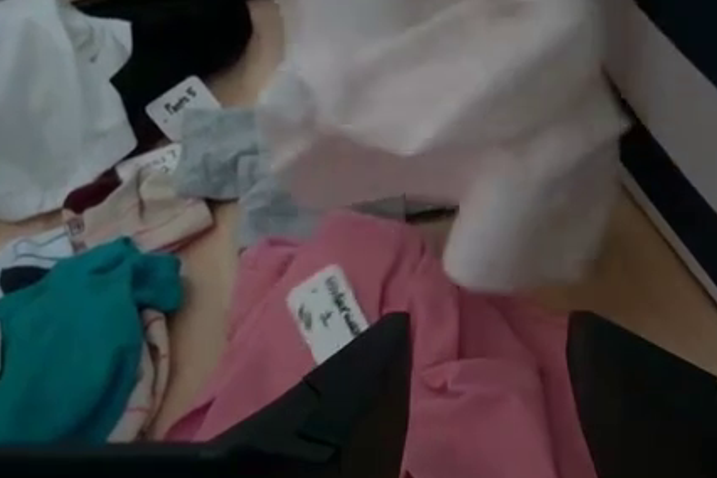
Laying a cloth over one half of the frame, right or left, which half leaves the part of the pink garment @ 497,463 uncovered?
Answer:
left
Suppose the image were accidentally flipped left-to-right. On which side of centre would the cloth @ 19,127 then be, right or left?
Answer:
right
